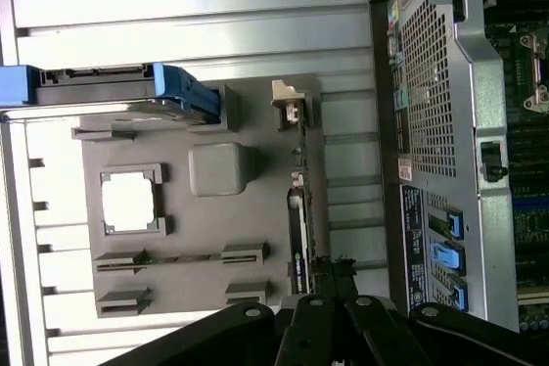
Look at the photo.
[request] please estimate depth for the grey bracket located at <116, 302>
Measure in centimeters.
[reply] 32.7
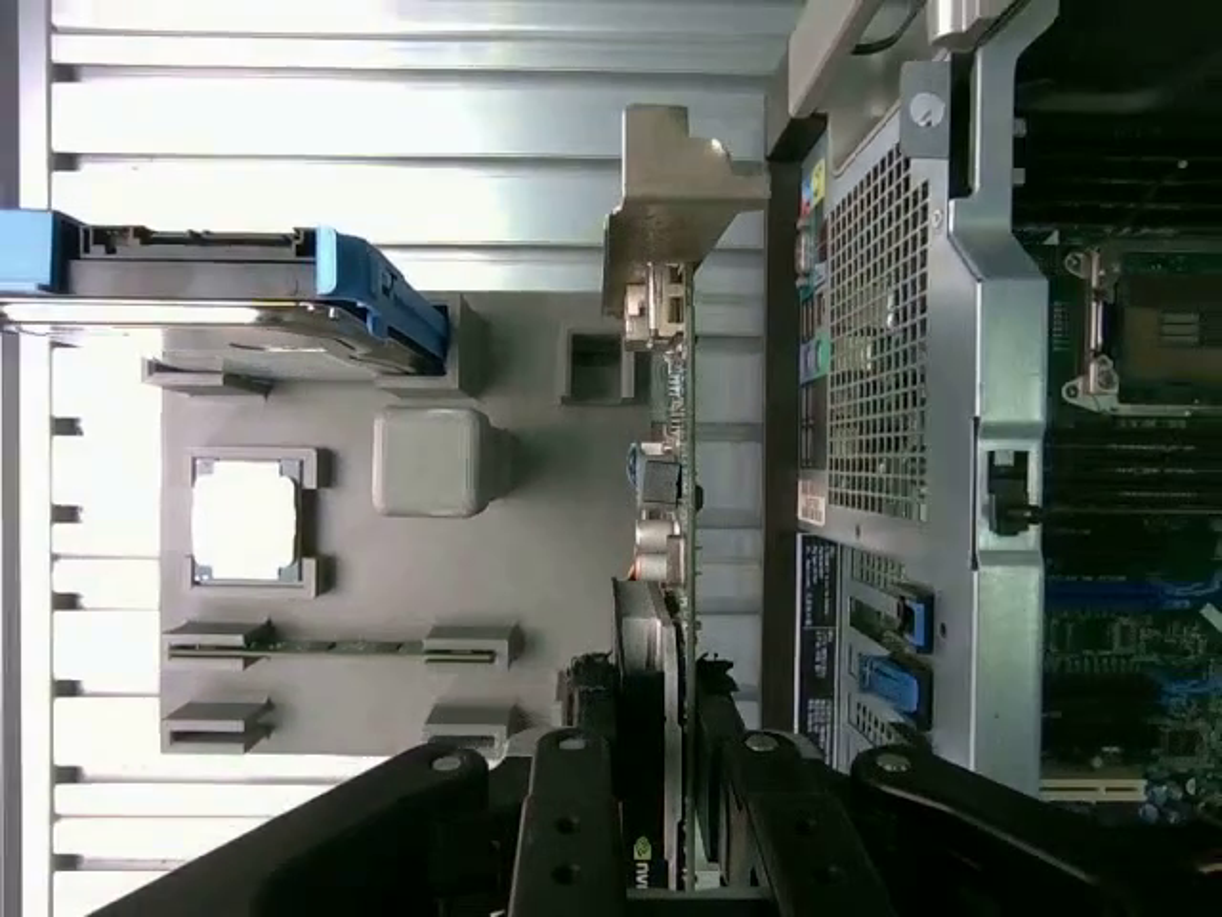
[request] please estimate depth for the grey bracket located at <205, 726>
Measure in centimeters.
[reply] 31.2
